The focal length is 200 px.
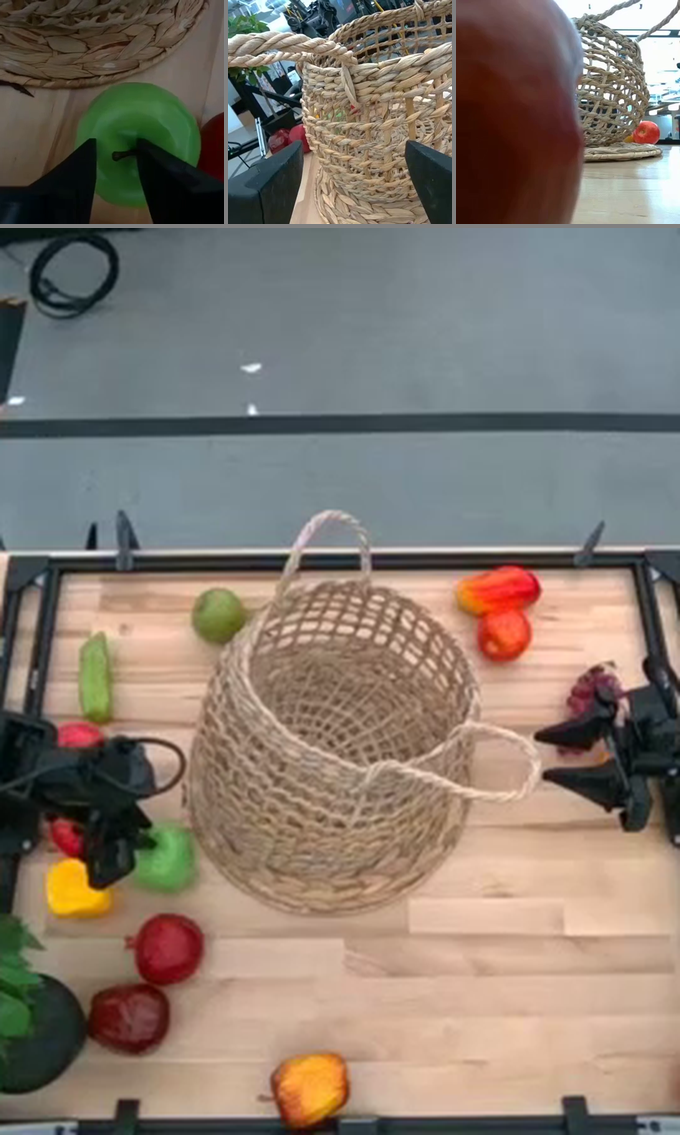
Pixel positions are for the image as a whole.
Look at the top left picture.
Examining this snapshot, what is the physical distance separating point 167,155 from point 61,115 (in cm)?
10.9

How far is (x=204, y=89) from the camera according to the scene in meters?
0.224

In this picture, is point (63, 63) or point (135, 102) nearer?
point (135, 102)

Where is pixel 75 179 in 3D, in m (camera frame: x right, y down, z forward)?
(-0.011, 0.021, 0.062)

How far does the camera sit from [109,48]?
0.179 meters

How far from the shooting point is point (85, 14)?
131 millimetres

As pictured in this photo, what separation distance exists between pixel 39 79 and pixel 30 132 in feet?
0.143

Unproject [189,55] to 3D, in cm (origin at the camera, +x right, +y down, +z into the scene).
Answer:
(8.3, -6.0, 22.1)

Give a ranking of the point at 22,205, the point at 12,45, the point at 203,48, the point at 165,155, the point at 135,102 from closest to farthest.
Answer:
the point at 22,205 → the point at 165,155 → the point at 135,102 → the point at 12,45 → the point at 203,48

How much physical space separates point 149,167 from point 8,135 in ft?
0.390

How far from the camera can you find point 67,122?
0.170 metres

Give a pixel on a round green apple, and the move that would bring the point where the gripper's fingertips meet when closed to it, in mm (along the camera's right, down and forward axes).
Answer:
(136, 140), offset (9, -5, -5)

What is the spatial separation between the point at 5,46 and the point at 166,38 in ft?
0.476

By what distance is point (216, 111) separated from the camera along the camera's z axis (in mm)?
227

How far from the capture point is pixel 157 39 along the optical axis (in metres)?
0.197

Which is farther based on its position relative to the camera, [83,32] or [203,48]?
[203,48]

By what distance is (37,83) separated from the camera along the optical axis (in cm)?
15.9

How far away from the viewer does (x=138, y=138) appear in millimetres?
107
